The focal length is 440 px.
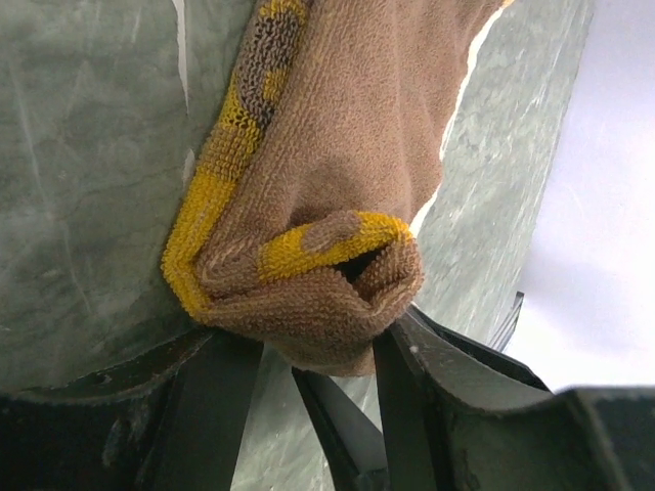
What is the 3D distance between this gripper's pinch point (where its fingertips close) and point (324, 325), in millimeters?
38

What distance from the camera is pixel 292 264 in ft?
0.359

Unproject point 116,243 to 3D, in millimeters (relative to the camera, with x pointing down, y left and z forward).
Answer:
(0, 49, 102)

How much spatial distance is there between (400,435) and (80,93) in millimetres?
93

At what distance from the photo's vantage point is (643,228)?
0.602 metres

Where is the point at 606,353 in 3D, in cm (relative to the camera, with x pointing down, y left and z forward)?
(17.0, -43.8, 68.5)

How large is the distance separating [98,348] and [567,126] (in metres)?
0.674

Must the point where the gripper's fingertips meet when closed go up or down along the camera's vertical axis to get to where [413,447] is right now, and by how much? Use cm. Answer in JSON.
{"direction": "down", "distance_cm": 1.7}

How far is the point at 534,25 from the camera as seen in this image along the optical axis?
0.330 metres

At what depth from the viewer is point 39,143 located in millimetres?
83

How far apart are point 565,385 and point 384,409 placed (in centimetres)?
76.2

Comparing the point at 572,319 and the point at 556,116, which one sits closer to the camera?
the point at 556,116

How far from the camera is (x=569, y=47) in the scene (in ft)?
1.524

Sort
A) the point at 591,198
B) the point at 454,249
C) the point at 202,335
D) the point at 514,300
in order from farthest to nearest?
the point at 514,300, the point at 591,198, the point at 454,249, the point at 202,335

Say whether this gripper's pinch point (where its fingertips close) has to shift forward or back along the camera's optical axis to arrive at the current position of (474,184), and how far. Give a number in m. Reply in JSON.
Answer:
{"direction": "forward", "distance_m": 0.174}

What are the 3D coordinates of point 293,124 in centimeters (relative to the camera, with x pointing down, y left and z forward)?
(-3.0, 0.8, 11.0)

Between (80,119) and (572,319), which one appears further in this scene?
(572,319)

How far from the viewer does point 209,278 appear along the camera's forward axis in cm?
11.0

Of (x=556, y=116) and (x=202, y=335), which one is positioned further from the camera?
(x=556, y=116)

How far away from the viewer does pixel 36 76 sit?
7.9 cm

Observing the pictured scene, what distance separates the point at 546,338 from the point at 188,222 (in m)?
0.766

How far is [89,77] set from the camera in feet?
0.284

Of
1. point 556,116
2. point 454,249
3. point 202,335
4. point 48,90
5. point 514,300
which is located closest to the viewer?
point 48,90

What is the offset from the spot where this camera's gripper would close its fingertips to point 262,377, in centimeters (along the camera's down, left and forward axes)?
(3.2, 1.9, 1.9)

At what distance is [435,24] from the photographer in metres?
0.160
